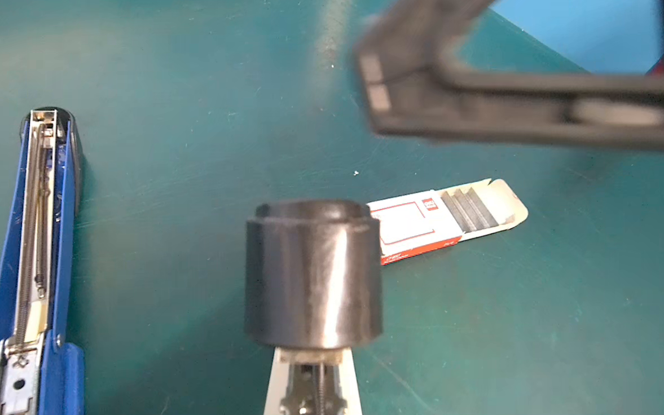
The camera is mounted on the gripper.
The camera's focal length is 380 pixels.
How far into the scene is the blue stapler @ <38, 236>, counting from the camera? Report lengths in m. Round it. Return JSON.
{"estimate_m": 0.17}
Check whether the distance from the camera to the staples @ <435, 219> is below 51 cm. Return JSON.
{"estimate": true}
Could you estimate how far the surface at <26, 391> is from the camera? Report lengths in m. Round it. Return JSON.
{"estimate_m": 0.13}
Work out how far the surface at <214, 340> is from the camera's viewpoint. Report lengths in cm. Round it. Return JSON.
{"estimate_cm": 19}
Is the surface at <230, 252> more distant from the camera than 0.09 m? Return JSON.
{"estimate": true}
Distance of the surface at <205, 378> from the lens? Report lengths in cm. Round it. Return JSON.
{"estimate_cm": 18}
